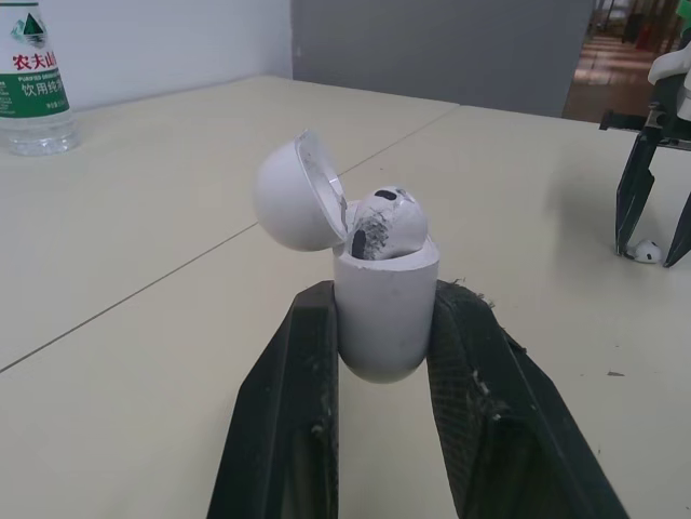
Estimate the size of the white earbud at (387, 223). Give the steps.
Real size ≈ 1.3 cm
Endpoints: (354, 223), (427, 223)
Size in pixels = 427 − 354 = 73 px
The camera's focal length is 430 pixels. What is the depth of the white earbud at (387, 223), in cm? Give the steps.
Distance = focal length × real size / size in pixels = 430 × 1.3 / 73 = 7.7 cm
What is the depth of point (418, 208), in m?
0.077
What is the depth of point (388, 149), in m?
0.436
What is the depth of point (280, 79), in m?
0.788
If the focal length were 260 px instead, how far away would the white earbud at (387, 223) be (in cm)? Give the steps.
Distance = focal length × real size / size in pixels = 260 × 1.3 / 73 = 4.6 cm
